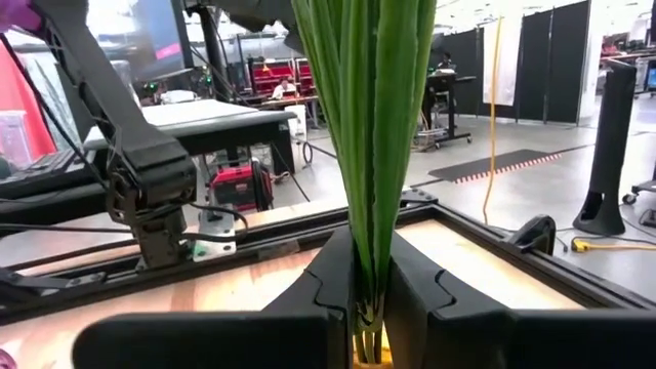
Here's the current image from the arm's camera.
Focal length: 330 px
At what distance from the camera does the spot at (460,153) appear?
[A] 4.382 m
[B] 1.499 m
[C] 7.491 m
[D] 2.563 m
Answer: A
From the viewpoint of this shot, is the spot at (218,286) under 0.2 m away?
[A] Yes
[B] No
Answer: B
